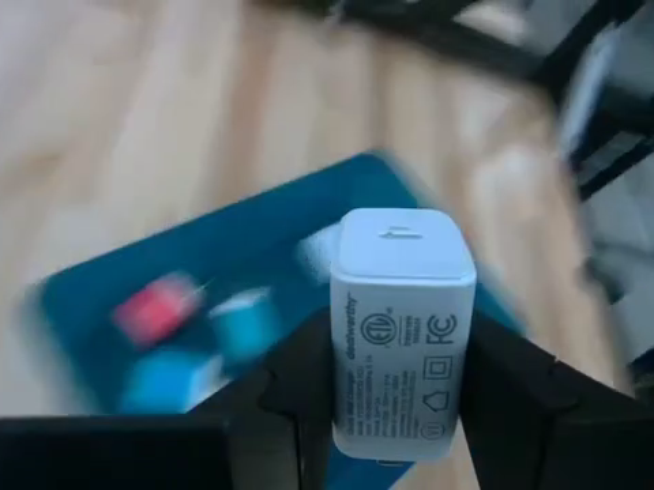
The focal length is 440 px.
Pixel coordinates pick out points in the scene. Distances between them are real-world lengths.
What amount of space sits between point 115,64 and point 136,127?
0.232 feet

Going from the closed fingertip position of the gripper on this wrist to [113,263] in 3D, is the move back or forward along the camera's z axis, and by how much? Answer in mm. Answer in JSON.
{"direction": "forward", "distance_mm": 134}

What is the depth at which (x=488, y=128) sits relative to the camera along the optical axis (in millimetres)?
516

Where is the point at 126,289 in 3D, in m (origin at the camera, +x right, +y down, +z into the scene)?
(-0.118, 0.026, 0.267)

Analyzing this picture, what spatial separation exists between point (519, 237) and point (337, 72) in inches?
10.27

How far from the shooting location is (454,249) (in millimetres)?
83

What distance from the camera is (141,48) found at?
1.337 feet

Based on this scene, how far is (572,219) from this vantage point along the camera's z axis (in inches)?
19.11

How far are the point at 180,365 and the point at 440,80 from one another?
44.5cm

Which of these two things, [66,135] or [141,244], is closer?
[141,244]

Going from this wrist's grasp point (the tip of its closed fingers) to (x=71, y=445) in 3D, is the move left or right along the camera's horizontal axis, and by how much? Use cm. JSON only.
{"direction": "left", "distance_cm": 3.8}

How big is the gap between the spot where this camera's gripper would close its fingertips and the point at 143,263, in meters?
0.19

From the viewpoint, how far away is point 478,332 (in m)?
0.09

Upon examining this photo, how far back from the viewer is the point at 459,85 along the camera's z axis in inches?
21.31

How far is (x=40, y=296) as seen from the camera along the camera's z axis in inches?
8.68

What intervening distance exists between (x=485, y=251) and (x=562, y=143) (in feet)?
0.80

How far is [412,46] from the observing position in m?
0.55

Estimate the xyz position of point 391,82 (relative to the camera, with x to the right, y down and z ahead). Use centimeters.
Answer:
(7.4, -18.5, 49.9)

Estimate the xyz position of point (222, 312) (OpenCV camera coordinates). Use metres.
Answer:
(-0.066, 0.043, 0.286)

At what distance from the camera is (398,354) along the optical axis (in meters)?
0.08

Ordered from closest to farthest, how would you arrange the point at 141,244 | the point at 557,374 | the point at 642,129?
the point at 557,374
the point at 141,244
the point at 642,129

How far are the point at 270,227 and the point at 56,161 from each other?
0.531 ft

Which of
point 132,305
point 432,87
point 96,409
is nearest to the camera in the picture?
point 96,409

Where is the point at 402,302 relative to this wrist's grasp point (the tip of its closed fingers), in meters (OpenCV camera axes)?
(-0.004, -0.010, -0.032)

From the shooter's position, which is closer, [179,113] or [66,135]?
[66,135]

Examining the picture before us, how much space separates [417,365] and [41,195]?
32.2cm

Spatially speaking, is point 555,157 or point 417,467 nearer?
point 417,467
